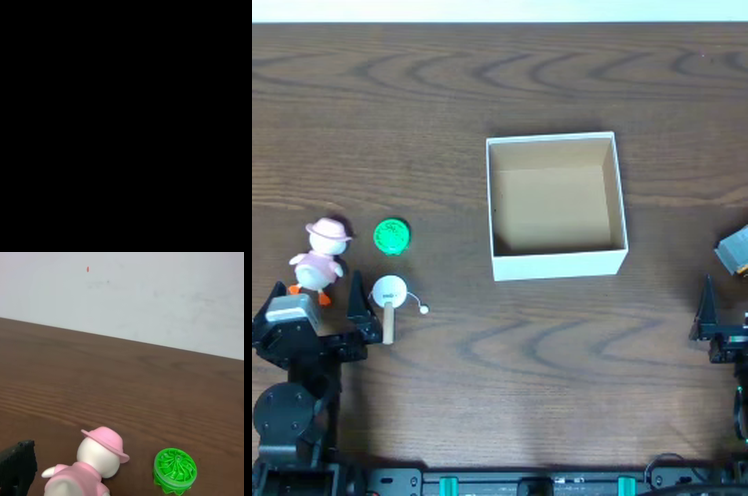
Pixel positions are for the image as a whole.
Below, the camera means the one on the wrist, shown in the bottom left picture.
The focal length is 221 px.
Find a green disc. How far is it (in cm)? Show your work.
Pixel: (175, 469)
Endpoints: (153, 471), (196, 471)
Size in pixels = 196 − 153 = 43 px
True size ≈ 5.1 cm
Depth = focal length × true size ÷ size in pixels = 221 × 5.1 ÷ 43 = 26.2 cm
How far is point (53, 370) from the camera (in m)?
0.436
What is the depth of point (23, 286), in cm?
57.5
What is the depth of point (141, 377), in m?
0.460
